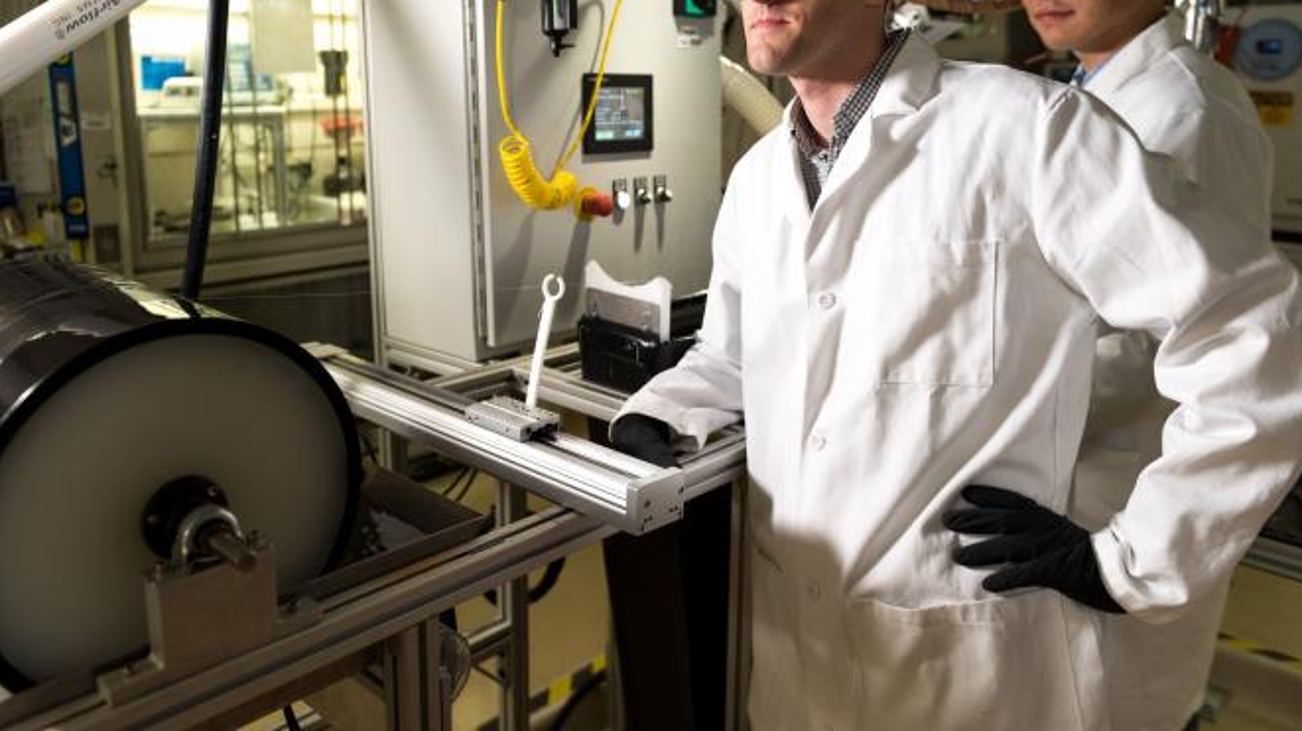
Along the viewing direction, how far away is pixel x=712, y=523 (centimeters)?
It's about 169.4cm away.

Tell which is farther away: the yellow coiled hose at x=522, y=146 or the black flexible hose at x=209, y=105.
The yellow coiled hose is further away.

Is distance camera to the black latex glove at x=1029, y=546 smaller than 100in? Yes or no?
yes

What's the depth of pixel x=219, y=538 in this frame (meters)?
The depth is 1.035m.

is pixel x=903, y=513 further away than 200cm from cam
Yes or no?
no

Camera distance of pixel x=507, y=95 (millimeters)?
Close to 1948mm.

